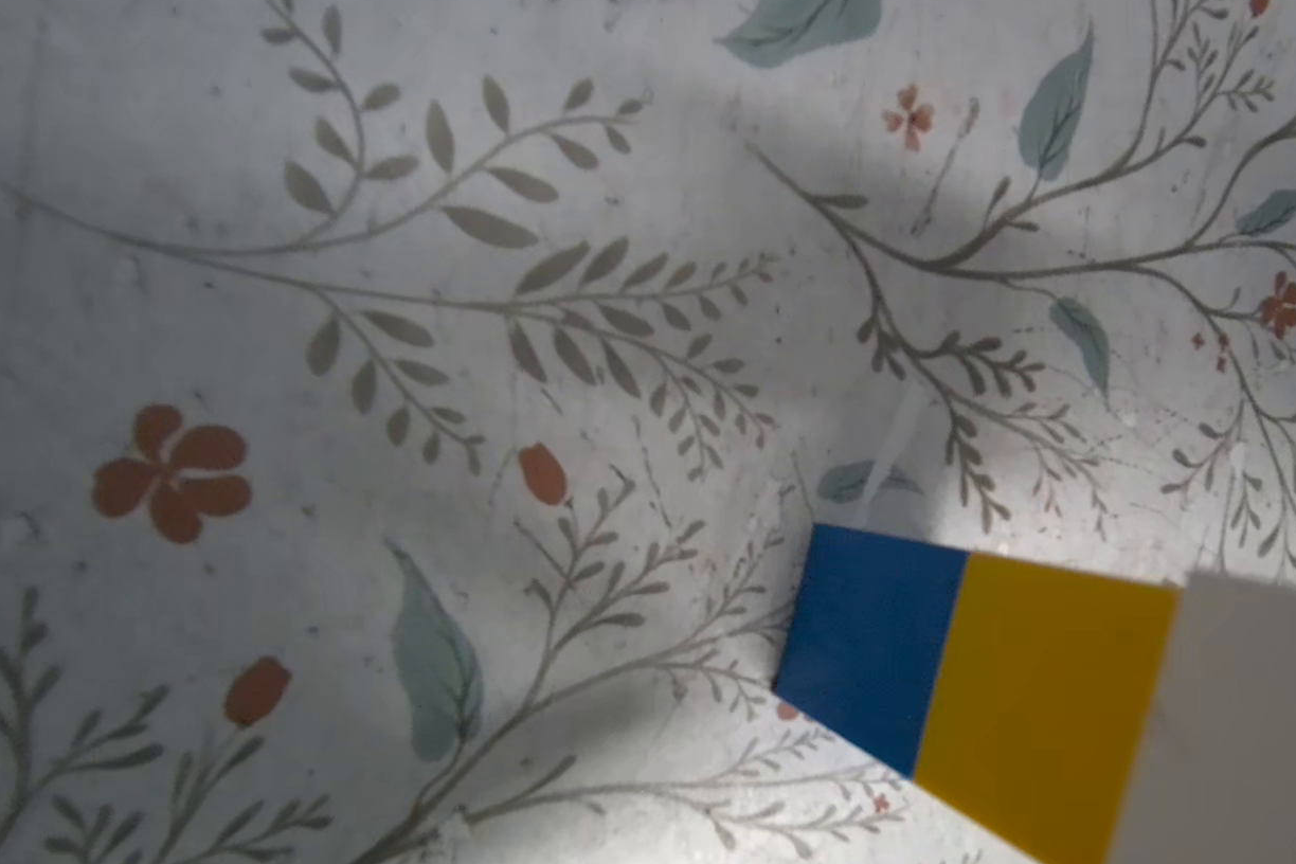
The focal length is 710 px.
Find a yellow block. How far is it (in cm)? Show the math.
Position in the image: (1056, 637)
Endpoints: (1002, 837), (1076, 571)
Span in pixels = √((1076 − 1002)² + (837 − 571)²) = 276 px
Physical span ≈ 3.1 cm
Distance = focal length × physical span / span in pixels = 710 × 3.1 / 276 = 8.0 cm
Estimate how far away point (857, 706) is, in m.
0.113
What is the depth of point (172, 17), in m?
0.088
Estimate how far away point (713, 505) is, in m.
0.124
